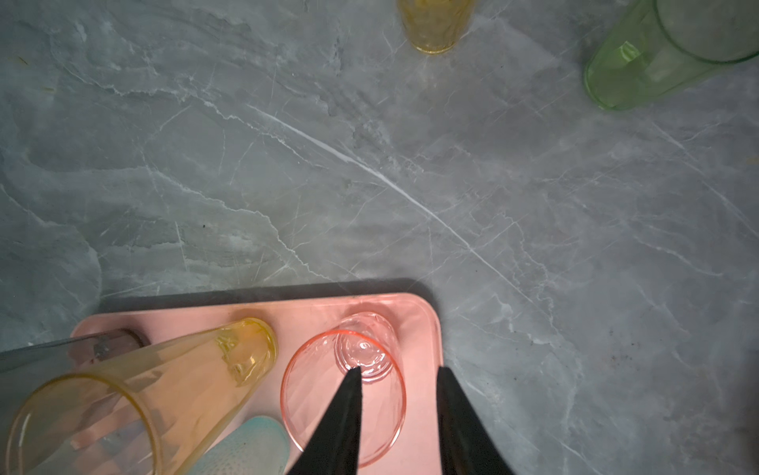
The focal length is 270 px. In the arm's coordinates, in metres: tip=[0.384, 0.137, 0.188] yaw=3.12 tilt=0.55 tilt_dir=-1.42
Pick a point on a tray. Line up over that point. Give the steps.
Tray: pixel (299, 319)
Spot straight below the gripper: (410, 299)
Gap right in the image ~ -0.114 m
Gap up in the image ~ -0.021 m
Image right, in the arm's axes = (cos(yaw), sin(yaw)) = (cos(3.12), sin(3.12)) = (-1.000, 0.022)
Image up, in the arm's axes = (-sin(yaw), cos(yaw)) = (-0.022, -1.000)
Move = gap right * image right + gap up * image up = -0.114 * (-1.000, 0.022) + (-0.021) * (-0.022, -1.000) = (0.114, 0.018) m
Goal = tip + move = (0.384, 0.137) + (0.114, 0.018) = (0.498, 0.155) m
Length of the move = sqrt(0.114**2 + 0.018**2) = 0.115 m
Lined up to begin with (within 0.02 m)? 0.115 >= 0.02, so no
